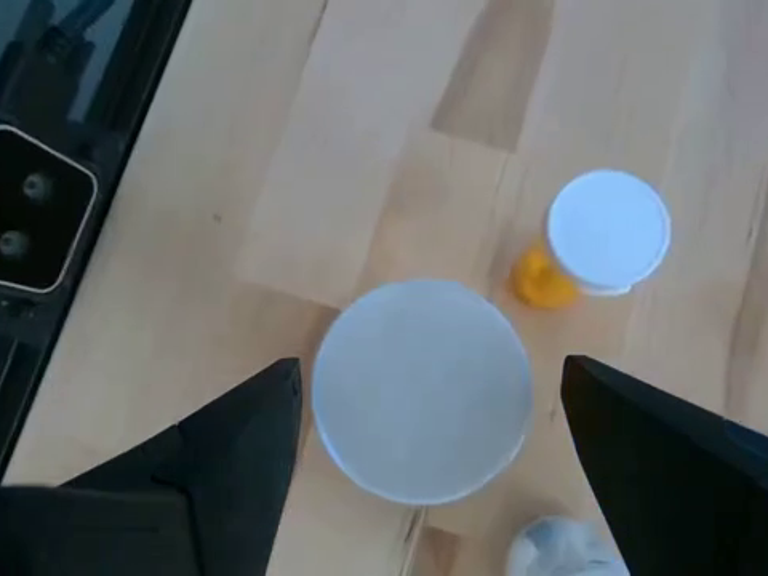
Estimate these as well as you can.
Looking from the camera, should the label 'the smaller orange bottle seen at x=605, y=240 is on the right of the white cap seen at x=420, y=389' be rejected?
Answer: No.
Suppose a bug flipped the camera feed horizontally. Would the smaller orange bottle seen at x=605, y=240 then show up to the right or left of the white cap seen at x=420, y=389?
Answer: Left.
